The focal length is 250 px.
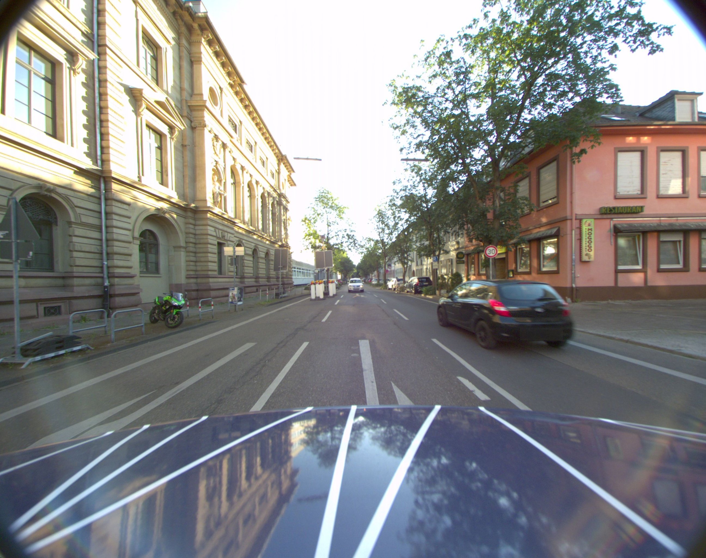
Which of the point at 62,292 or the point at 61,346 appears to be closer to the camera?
the point at 61,346

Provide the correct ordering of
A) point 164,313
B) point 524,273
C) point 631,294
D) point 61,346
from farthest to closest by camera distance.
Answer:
1. point 524,273
2. point 631,294
3. point 164,313
4. point 61,346

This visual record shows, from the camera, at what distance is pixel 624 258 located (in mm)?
12236

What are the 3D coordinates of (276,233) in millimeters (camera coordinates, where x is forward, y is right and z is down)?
(29624, -9354, -5711)

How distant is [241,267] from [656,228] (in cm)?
2508

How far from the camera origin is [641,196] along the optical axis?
1202cm

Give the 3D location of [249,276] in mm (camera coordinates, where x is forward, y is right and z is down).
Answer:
(20969, -8889, -446)

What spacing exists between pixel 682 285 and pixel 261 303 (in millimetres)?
22769

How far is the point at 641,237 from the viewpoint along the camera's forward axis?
39.7ft

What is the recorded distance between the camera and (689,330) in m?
6.91

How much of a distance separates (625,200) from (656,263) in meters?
3.44

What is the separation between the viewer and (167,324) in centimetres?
792

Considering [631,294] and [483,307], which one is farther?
[631,294]

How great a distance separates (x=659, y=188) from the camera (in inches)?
474

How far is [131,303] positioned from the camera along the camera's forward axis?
1055 centimetres

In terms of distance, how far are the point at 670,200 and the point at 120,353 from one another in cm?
2244

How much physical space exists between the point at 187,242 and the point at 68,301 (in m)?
6.24

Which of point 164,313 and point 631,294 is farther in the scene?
point 631,294

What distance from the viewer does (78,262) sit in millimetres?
9017

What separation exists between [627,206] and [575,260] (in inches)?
145

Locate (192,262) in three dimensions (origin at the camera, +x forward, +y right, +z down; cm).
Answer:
(1440, -941, -110)

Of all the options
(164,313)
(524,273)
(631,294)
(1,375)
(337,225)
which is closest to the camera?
(1,375)

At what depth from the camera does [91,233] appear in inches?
374
